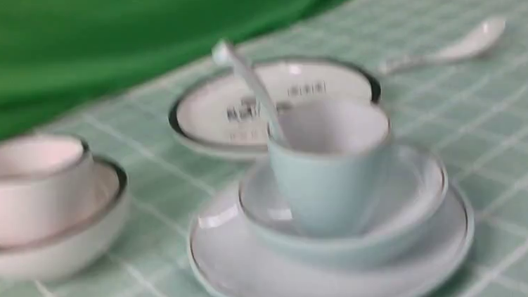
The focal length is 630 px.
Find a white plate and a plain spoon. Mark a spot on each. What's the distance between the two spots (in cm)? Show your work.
White plate: pixel (281, 289), depth: about 37.2 cm
Plain spoon: pixel (481, 38), depth: about 63.6 cm
Gap across the image: about 29.1 cm
Depth gap = 63.6 - 37.2 = 26.4 cm
Straight-line distance = sqrt(gap across the image^2 + depth gap^2) = sqrt(29.1^2 + 26.4^2) = 39.3 cm
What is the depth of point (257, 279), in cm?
38.2
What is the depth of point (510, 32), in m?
0.692
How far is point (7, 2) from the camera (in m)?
0.579
